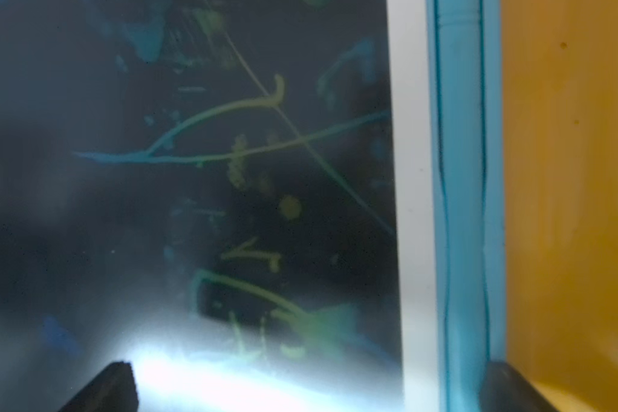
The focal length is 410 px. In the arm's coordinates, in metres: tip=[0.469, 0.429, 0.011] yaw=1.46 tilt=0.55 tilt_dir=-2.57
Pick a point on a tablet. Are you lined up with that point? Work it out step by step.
Tablet: pixel (113, 136)
Where the gripper would land: (327, 369)
Error right in the picture ≈ -0.056 m
Error up in the picture ≈ 0.053 m
Picture right, in the arm's axes = (cos(yaw), sin(yaw)) = (cos(1.46), sin(1.46)) = (0.111, 0.994)
Picture up, in the arm's axes = (-sin(yaw), cos(yaw)) = (-0.994, 0.111)
Move = error right × picture right + error up × picture up = -0.056 × (0.111, 0.994) + 0.053 × (-0.994, 0.111) = (-0.059, -0.050) m
Goal = tip + move = (0.469, 0.429) + (-0.059, -0.050) = (0.410, 0.379) m
Distance to move = √((-0.059)² + (-0.050)²) = 0.077 m
Lined up (within 0.02 m)? 0.077 ≥ 0.02, so no
